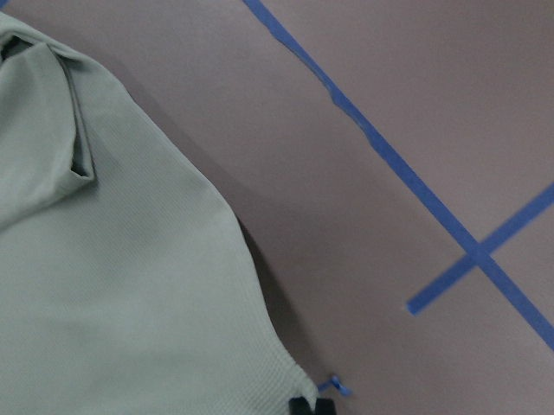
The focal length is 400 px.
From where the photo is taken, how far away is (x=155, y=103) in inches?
12.20

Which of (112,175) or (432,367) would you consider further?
(112,175)

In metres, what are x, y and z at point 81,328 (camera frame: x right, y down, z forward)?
(-0.148, 0.092, 0.300)

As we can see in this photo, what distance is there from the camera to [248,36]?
301 mm

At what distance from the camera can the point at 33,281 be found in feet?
1.031

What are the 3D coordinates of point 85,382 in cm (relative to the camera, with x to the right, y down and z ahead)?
(-14.2, 13.0, 29.5)

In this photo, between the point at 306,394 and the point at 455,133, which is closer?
the point at 306,394

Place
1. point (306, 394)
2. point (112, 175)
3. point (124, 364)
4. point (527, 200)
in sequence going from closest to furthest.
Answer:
1. point (306, 394)
2. point (527, 200)
3. point (124, 364)
4. point (112, 175)

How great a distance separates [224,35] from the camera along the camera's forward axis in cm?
30.5

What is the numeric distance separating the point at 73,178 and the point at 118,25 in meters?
0.127

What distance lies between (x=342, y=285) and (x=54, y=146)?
248 mm

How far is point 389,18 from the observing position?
0.285m

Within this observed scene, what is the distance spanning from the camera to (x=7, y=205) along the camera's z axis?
12.69 inches

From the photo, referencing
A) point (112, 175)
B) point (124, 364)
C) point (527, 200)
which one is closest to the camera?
point (527, 200)

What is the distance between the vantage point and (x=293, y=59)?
29.5 centimetres

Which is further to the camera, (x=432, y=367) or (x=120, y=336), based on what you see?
(x=120, y=336)

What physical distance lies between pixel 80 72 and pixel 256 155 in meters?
0.161

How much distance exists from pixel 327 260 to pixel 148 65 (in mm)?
204

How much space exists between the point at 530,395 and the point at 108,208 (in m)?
0.319

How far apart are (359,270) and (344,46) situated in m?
0.161

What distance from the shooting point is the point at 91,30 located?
32.3 cm

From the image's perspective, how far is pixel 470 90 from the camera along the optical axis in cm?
27.2

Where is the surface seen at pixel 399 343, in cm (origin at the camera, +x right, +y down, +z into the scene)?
(8.2, 9.3, 27.0)
